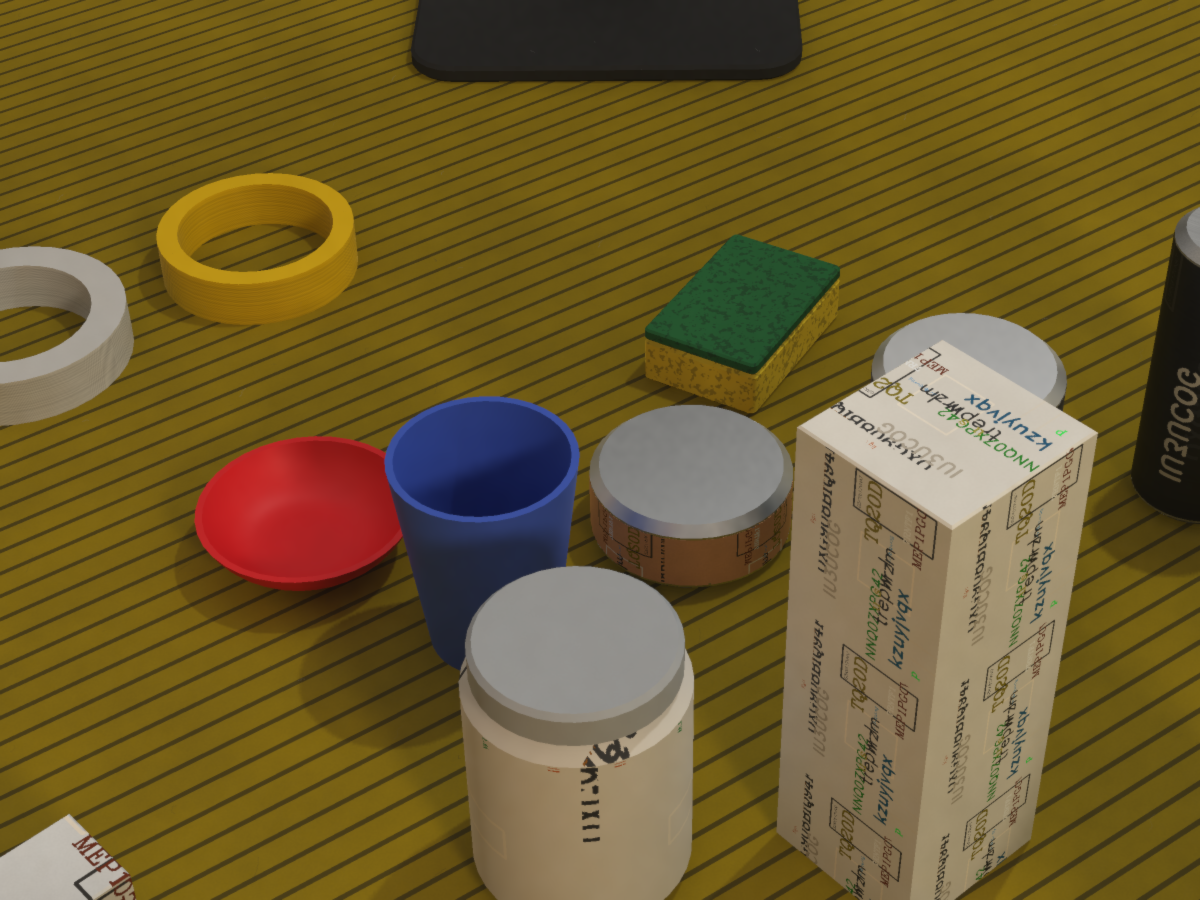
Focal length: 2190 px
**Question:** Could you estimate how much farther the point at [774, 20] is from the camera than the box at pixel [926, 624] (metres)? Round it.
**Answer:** Roughly 0.57 m

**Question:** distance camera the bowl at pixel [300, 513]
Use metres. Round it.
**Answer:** Roughly 0.94 m

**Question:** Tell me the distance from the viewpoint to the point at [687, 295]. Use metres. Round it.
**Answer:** Roughly 1.01 m

